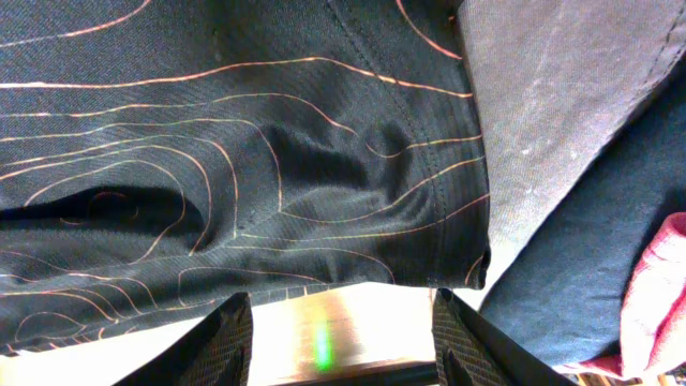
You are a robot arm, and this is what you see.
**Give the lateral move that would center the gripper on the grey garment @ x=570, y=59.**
Right: 62 millimeters

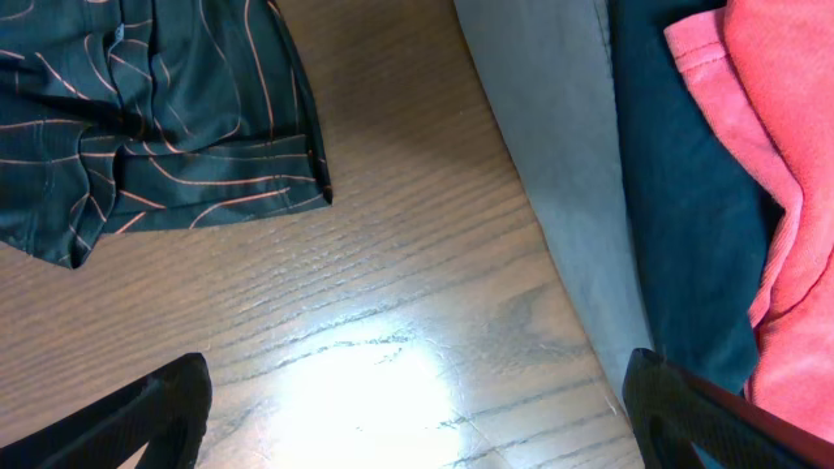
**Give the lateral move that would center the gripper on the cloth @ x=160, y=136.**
Left: 121 millimeters

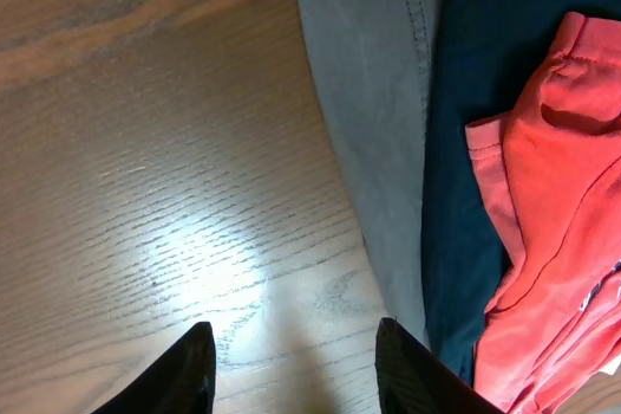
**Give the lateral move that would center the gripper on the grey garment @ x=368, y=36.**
Right: 39 millimeters

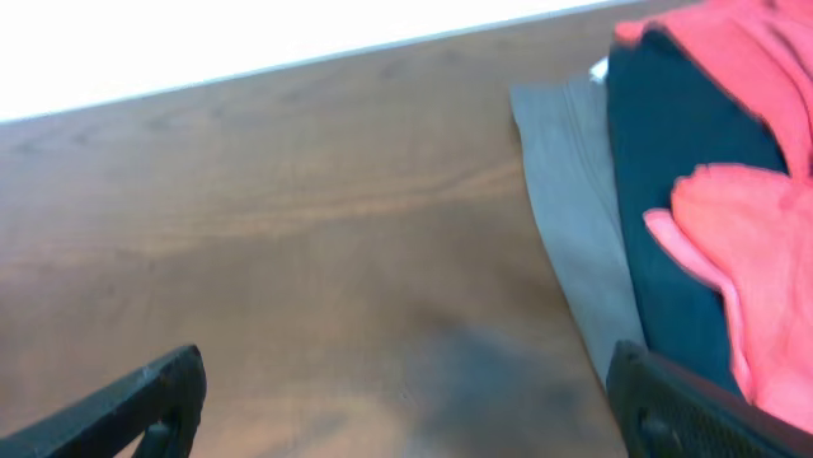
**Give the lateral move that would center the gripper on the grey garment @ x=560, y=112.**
Right: 155 millimeters

